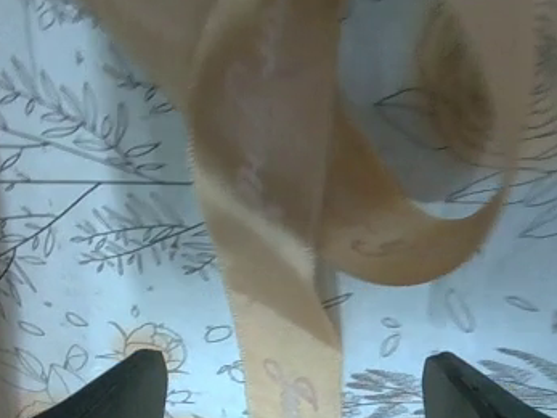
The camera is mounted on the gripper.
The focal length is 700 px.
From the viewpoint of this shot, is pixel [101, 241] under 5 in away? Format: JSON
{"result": false}
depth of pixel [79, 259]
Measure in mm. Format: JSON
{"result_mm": 173}
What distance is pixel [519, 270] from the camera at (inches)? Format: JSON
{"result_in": 5.8}
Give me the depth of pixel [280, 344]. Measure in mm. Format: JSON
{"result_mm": 172}
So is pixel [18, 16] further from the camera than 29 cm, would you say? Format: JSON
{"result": false}
